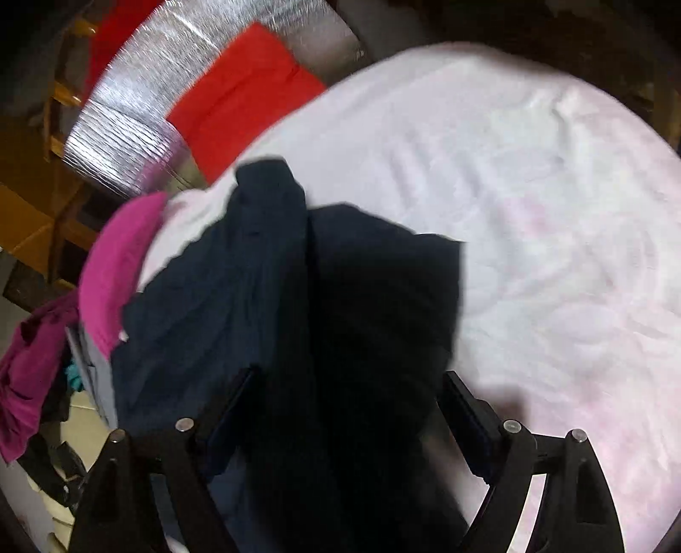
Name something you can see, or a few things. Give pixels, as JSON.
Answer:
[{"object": "purple garment", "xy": [30, 374]}]

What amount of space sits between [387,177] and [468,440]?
0.212 metres

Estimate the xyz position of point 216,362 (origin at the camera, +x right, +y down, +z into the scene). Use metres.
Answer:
(-0.090, 0.044, 0.164)

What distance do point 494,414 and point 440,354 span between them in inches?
2.15

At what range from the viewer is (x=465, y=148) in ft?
0.587

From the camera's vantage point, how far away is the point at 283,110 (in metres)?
0.465

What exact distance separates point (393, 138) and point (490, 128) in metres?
0.101

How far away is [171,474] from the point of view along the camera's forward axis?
0.046 m

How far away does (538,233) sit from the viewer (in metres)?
0.130

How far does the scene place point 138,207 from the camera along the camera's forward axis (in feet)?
1.308

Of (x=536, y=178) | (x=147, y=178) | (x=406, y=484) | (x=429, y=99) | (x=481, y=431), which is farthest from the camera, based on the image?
(x=147, y=178)

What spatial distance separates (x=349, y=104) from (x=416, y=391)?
411 mm

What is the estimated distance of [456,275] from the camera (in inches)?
5.88

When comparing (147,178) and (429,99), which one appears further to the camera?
(147,178)

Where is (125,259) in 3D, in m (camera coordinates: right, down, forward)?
(-0.450, -0.082, 0.392)

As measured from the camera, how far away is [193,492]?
42 mm

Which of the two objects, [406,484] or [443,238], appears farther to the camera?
[443,238]

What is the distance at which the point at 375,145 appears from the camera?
24.3cm
